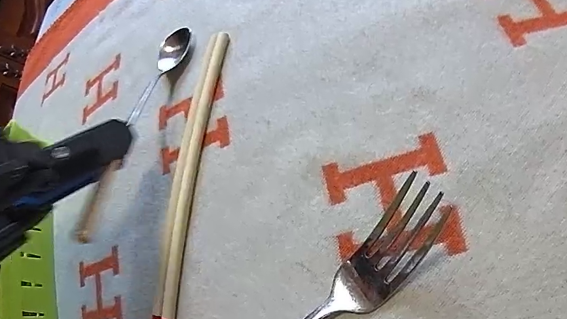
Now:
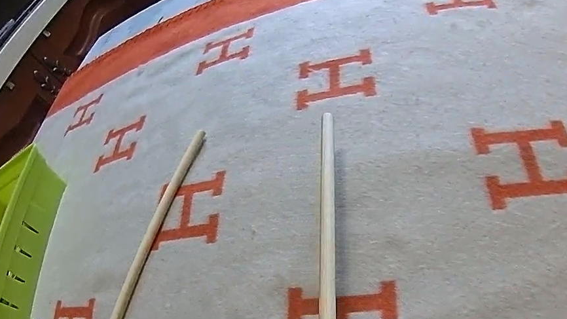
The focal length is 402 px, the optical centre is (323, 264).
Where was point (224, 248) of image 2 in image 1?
[241, 146]
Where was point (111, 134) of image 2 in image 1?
[89, 84]
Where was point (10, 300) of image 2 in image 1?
[31, 281]
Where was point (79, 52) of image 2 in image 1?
[32, 30]
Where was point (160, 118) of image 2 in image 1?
[135, 51]
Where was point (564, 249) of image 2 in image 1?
out of view
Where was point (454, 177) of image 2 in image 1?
[465, 23]
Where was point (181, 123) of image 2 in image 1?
[160, 46]
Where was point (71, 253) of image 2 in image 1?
[80, 210]
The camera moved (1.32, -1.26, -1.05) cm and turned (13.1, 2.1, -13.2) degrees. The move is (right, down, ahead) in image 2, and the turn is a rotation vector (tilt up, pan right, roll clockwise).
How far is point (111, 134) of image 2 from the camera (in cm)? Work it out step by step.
Match in image 1: (89, 84)
Lens distortion: too large to triangulate
Depth by eye: about 28.7 cm
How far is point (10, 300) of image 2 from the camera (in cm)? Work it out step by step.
Match in image 1: (31, 281)
Lens distortion: too large to triangulate
Depth by eye: about 22.1 cm
